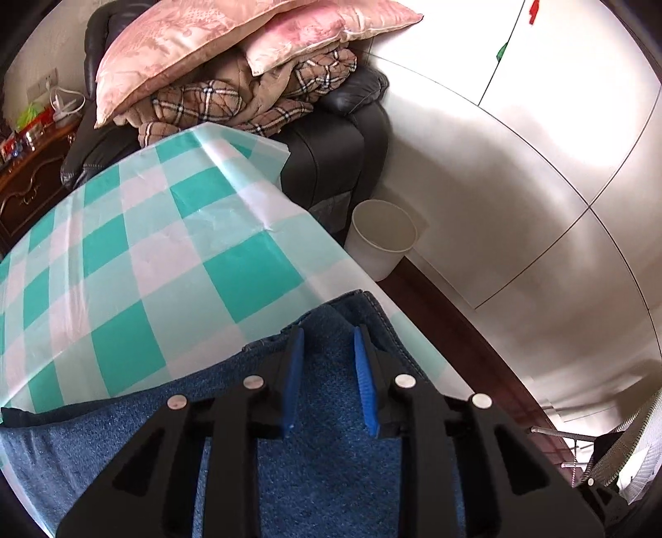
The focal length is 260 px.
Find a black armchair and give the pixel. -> [331, 157]
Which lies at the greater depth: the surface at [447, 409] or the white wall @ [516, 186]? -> white wall @ [516, 186]
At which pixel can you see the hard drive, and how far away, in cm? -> Not in frame.
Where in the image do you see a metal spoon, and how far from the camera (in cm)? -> No metal spoon visible.
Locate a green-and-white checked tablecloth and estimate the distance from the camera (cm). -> [145, 257], 16.7cm
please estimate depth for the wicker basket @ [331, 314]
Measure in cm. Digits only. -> No wicker basket visible.
